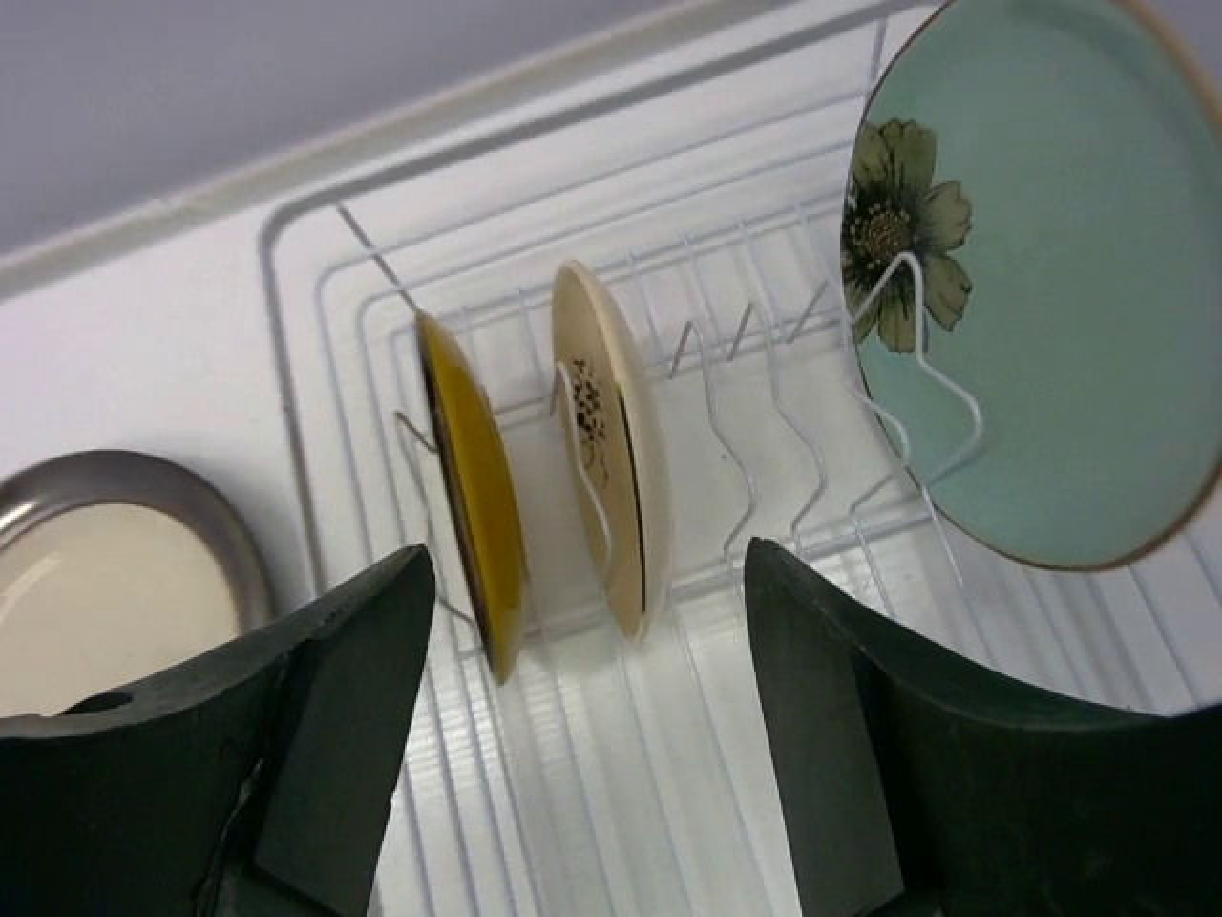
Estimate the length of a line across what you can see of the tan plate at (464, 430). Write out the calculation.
Real size: about 12.9 cm
Opposite edges: (444, 328), (517, 655)
Size in pixels = sqrt((517 - 444)^2 + (655 - 328)^2) = 335 px
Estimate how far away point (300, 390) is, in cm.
41.9
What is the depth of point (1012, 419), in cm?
27.8
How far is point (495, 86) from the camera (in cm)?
46.8
